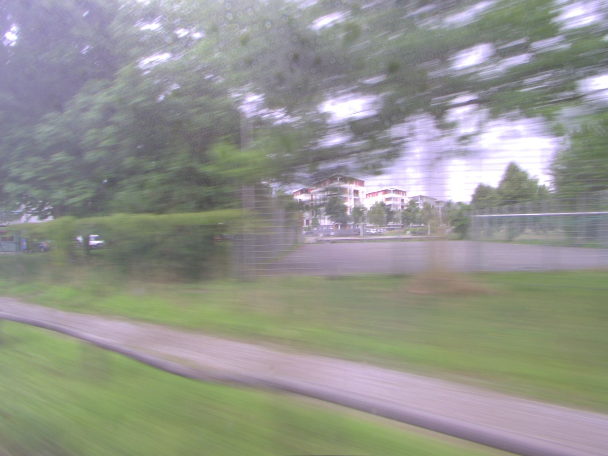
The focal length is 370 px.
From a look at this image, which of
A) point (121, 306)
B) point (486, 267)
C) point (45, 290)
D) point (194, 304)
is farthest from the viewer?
point (486, 267)

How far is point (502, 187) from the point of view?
45.7 meters

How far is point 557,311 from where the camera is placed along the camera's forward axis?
629 cm

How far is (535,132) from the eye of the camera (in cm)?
557

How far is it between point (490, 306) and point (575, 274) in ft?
22.9

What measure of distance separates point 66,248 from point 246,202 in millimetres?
7016

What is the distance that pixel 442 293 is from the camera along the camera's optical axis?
25.0ft

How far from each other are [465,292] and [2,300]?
10.7m

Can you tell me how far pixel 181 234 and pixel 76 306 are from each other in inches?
165

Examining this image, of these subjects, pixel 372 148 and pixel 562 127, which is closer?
pixel 562 127

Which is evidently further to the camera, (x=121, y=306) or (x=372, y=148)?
(x=372, y=148)

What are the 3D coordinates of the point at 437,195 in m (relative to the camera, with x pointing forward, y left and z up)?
(8.50, -3.11, 0.72)

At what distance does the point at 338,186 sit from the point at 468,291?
11.9ft

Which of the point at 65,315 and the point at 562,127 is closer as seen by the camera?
the point at 562,127

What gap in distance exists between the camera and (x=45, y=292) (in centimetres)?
933

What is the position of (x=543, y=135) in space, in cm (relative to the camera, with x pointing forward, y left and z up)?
(545, -364, 134)

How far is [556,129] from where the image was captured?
5.14 meters

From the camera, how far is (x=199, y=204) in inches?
576

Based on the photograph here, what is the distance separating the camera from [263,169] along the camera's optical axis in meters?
7.96

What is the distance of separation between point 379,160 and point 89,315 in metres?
8.09

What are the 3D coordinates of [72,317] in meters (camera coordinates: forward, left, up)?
(7.26, 4.32, -1.61)

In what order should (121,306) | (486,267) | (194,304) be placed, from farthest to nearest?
(486,267)
(194,304)
(121,306)

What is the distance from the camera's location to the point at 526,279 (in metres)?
10.8
